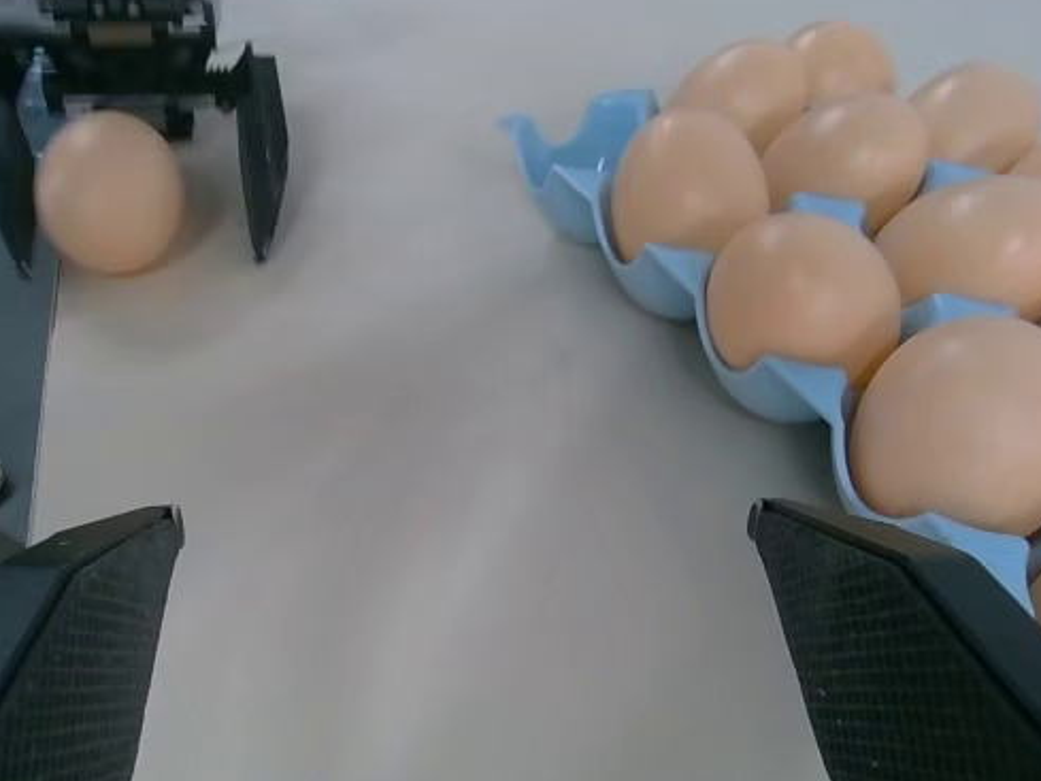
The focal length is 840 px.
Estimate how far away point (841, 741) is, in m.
0.083
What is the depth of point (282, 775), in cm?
15.6
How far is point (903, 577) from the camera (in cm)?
7.3
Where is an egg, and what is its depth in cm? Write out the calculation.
Position in the image: (973, 422)
Opposite edges: (958, 519), (988, 317)
Size in pixels = sqrt((988 - 958)**2 + (519 - 317)**2) = 204 px
Physical size ~ 4.2 cm
Depth = focal length * physical size / size in pixels = 840 * 4.2 / 204 = 17.3 cm
